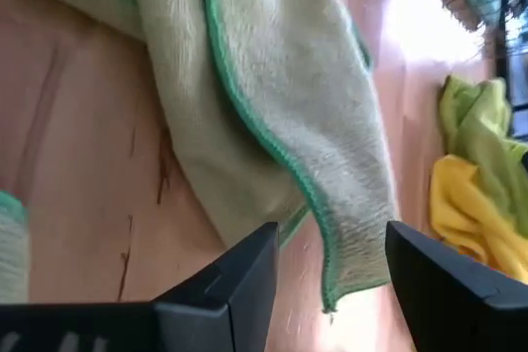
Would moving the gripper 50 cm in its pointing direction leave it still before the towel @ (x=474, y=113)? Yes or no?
no
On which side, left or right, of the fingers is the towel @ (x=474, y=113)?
right
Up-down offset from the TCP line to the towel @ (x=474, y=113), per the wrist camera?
up by 0.5 cm
